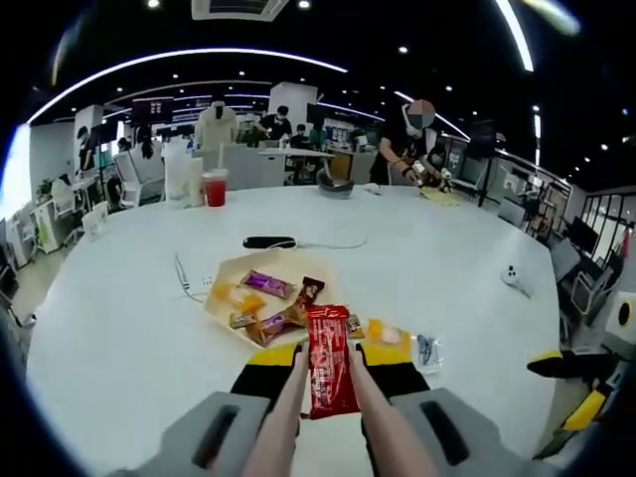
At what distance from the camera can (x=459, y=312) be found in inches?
13.19

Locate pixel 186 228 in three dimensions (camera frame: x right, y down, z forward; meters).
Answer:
(-0.392, -0.052, 0.502)

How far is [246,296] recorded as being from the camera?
0.938 ft

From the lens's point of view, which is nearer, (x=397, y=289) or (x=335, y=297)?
(x=335, y=297)

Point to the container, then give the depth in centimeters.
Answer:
(221, 295), 28.0 centimeters

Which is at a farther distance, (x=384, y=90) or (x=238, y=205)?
(x=384, y=90)

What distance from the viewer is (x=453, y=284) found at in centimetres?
41.4

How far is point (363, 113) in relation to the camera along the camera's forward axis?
5108 mm

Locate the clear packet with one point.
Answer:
(429, 351)

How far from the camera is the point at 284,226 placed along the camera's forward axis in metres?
0.578

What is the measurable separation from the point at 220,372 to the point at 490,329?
0.461 meters

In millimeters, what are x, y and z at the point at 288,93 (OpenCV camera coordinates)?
(-938, -3997, 4388)

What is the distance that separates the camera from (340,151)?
442.6 cm

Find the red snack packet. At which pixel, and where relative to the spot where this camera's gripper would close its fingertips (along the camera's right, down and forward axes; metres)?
(329, 360), offset (0.006, 0.020, -0.009)

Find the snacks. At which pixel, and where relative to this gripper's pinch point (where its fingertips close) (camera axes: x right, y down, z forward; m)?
(267, 282), offset (-0.089, 0.008, 0.202)

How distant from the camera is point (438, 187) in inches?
59.16

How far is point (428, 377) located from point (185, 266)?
469 mm

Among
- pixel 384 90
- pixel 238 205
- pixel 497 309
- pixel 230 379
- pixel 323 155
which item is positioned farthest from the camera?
pixel 384 90

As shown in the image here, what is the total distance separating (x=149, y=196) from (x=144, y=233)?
4.754 ft

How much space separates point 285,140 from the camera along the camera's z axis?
141.62 inches

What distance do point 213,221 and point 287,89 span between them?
5.578m
